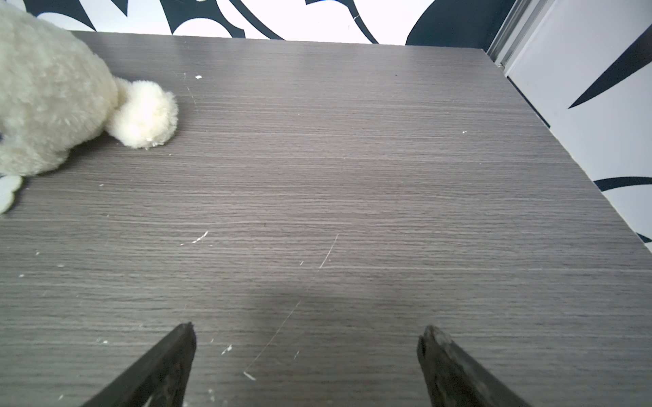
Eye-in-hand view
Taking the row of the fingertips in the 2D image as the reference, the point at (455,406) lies below it.
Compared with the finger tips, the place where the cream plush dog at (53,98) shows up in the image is higher.
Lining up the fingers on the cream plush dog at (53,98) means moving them 17 cm left and 8 cm up.
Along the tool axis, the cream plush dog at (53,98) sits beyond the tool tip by 10 cm.
